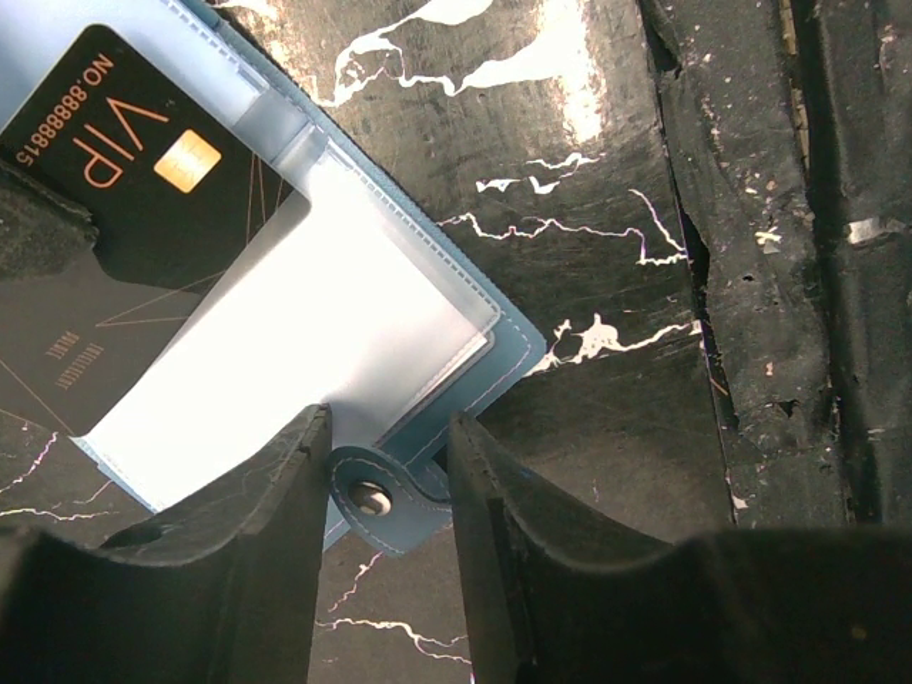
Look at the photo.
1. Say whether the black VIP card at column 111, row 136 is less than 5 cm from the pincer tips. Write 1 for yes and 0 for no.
0
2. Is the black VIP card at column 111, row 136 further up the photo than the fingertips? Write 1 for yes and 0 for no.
1
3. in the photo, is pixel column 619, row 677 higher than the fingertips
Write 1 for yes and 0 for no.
0
